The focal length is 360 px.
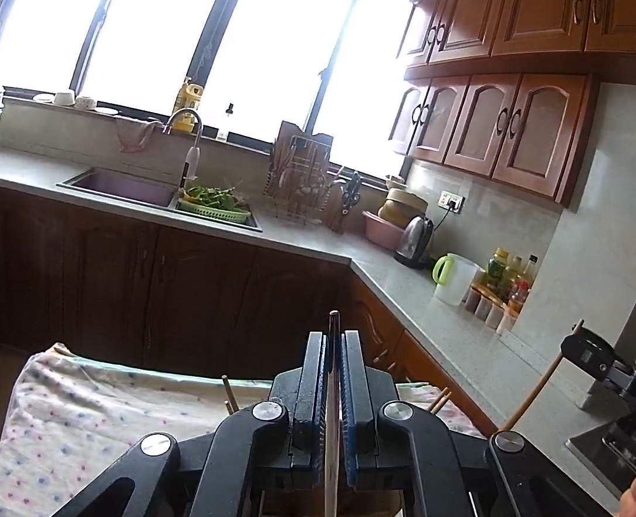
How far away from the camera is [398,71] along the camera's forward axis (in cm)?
170.6

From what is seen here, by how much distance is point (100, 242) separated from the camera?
1100mm

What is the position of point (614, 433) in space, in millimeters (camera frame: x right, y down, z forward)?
(648, 394, 524)

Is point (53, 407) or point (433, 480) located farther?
point (53, 407)

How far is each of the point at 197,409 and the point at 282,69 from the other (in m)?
1.773

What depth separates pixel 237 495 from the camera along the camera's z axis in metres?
0.051

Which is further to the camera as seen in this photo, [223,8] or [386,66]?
[386,66]

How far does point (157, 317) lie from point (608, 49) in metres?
1.703

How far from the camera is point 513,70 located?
1034 mm

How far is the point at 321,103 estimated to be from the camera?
1.864 meters

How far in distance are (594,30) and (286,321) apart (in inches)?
58.03

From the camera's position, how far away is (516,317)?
101.0cm

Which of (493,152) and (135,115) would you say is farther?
(135,115)

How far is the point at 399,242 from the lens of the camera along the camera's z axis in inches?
65.43

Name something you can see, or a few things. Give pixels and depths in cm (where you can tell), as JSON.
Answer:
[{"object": "thin metal utensil", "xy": [331, 481]}, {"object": "dark wooden cabinets", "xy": [124, 288], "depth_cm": 119.1}]

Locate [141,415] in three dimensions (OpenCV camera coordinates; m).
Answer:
(-0.250, 0.222, 0.434)

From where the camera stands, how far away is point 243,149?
1652 mm

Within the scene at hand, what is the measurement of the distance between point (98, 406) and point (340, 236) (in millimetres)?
1394
